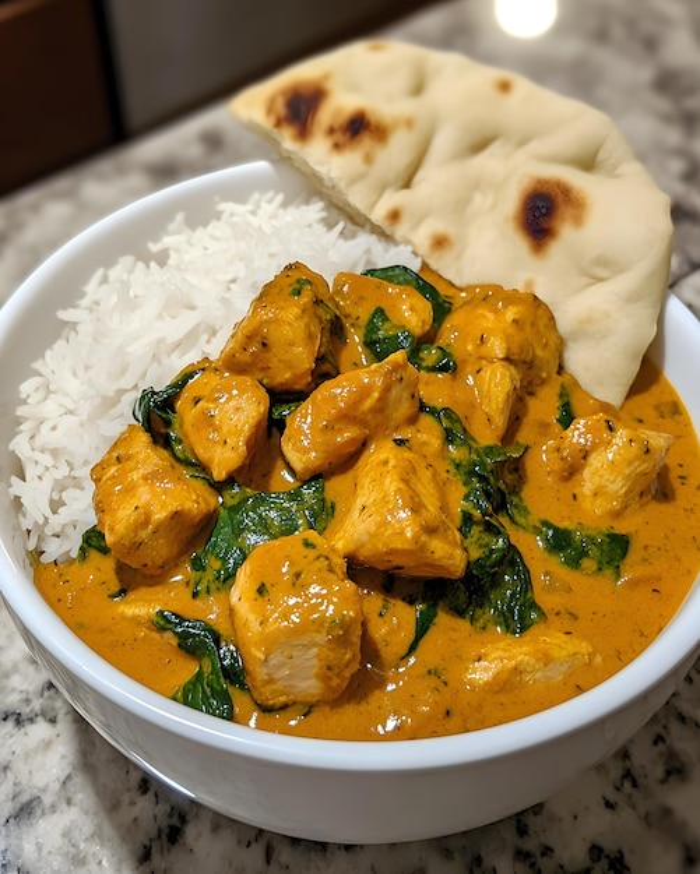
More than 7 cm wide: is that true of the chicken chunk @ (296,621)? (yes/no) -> no
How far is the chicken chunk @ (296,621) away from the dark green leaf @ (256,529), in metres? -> approximately 0.048 m
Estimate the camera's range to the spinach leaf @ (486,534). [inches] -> approximately 15.8 in
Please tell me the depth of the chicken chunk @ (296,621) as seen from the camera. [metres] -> approximately 0.367 m
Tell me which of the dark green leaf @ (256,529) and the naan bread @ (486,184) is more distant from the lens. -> the naan bread
